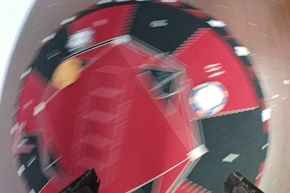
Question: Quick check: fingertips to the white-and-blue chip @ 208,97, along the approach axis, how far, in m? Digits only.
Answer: 0.13

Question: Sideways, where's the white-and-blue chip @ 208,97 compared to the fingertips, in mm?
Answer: right: 63

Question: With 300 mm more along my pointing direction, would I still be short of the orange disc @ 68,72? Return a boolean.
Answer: False

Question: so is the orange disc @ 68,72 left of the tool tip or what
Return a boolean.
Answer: True

